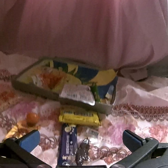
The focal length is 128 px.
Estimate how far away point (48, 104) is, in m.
0.377
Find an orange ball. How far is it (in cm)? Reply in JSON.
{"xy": [32, 118], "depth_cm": 30.4}
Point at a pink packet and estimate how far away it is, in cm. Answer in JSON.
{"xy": [3, 98], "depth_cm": 34.2}
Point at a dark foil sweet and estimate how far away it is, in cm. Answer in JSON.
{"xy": [82, 152], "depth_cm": 25.2}
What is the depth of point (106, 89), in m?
0.475
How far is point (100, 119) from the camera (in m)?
0.349
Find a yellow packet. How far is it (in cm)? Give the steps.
Pixel: (78, 117)
Edges: (60, 114), (99, 119)
Apparent size = sqrt((99 - 60)**2 + (119 - 114)**2) = 39 px
Real size ~ 10.4 cm
Distance from the camera = focal length * real size / apparent size = 128 * 10.4 / 39 = 34.1 cm
